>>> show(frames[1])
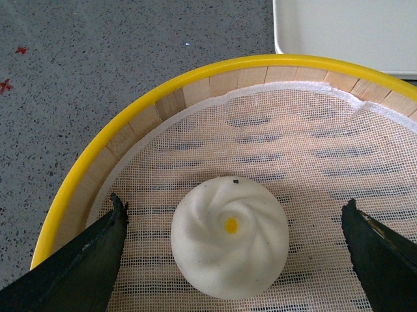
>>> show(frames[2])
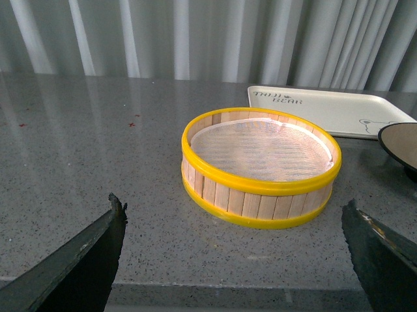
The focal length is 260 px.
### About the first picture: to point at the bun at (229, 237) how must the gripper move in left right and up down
Left 0.0 centimeters, down 1.1 centimeters

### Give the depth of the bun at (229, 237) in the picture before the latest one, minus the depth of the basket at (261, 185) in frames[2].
-16.8 centimeters

